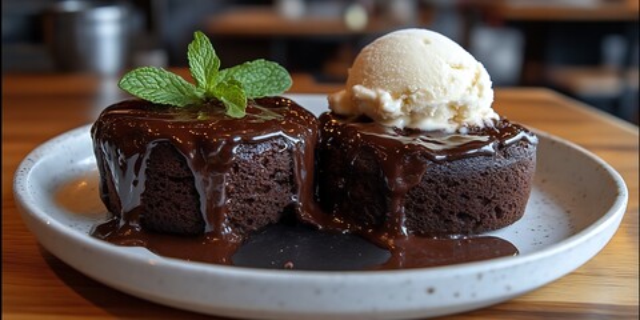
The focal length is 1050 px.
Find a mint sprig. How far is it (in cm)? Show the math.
Location: (208, 80)
Edges: (119, 83), (290, 80)
Size in pixels = sqrt((290 - 119)^2 + (83 - 80)^2) = 171 px
Actual size: about 6.2 cm
Depth = focal length * actual size / size in pixels = 1050 * 6.2 / 171 = 38.1 cm
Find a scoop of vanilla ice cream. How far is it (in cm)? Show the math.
Location: (418, 84)
Edges: (348, 78), (492, 91)
Size in pixels = sqrt((492 - 348)^2 + (91 - 78)^2) = 145 px
Actual size: about 5.4 cm
Depth = focal length * actual size / size in pixels = 1050 * 5.4 / 145 = 39.1 cm
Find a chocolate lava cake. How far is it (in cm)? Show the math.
Location: (203, 164)
Edges: (99, 167), (312, 164)
Size in pixels = sqrt((312 - 99)^2 + (167 - 164)^2) = 213 px
Actual size: about 7.3 cm
Depth = focal length * actual size / size in pixels = 1050 * 7.3 / 213 = 36.0 cm
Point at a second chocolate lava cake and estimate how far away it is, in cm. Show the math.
Location: (424, 176)
Edges: (318, 171), (531, 182)
Size in pixels = sqrt((531 - 318)^2 + (182 - 171)^2) = 213 px
Actual size: about 7.6 cm
Depth = focal length * actual size / size in pixels = 1050 * 7.6 / 213 = 37.5 cm
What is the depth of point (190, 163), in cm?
35.2
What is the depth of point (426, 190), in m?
0.370
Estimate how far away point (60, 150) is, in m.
0.420
